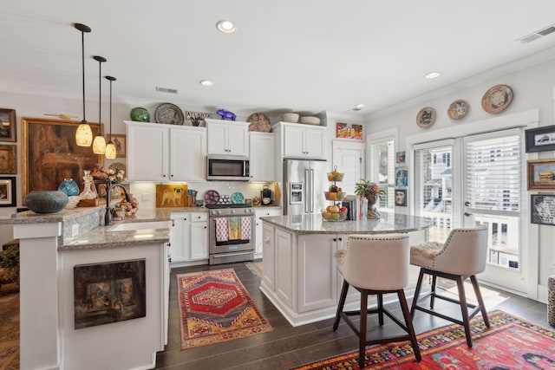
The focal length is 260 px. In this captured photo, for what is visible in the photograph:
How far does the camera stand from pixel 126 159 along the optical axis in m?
4.30

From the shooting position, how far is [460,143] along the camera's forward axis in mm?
3703

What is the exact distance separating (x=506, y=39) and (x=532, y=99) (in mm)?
888

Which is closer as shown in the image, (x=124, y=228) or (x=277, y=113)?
(x=124, y=228)

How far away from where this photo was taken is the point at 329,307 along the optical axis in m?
2.54

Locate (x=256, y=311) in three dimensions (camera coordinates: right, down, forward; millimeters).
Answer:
(-218, 1297, 2680)

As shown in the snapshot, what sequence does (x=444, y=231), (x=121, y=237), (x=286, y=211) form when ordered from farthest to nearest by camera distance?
(x=286, y=211)
(x=444, y=231)
(x=121, y=237)

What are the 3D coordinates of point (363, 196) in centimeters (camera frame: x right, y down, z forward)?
(103, 13, 312)

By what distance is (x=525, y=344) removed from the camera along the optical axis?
2.12 metres

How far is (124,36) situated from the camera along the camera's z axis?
8.20ft

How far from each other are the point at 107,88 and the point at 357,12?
3572 millimetres

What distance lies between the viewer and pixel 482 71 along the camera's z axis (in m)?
3.29

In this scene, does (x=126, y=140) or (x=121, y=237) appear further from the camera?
(x=126, y=140)

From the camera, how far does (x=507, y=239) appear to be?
10.5 feet

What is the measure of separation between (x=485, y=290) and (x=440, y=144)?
2.05m

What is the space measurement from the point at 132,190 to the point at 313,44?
11.9 ft

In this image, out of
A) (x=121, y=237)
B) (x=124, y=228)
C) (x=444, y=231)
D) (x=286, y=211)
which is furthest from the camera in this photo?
(x=286, y=211)

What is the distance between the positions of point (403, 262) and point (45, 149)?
5.00 meters

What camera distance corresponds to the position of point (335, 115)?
5262mm

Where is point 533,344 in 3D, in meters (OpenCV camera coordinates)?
(2.07, 1.29, 2.12)

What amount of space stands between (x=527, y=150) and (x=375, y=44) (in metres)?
2.13

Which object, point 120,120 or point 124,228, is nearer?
point 124,228

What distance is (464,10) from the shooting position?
2.13 m
